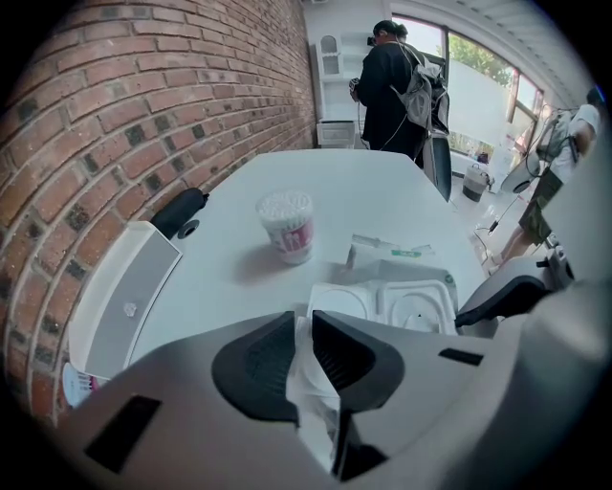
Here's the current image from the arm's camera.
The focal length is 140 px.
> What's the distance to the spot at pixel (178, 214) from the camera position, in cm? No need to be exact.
25
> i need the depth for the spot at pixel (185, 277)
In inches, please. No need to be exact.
7
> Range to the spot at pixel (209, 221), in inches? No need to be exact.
10
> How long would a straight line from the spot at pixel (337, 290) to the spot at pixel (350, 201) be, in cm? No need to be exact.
18
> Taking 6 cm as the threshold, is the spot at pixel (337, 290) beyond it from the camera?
yes
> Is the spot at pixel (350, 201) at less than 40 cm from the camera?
yes
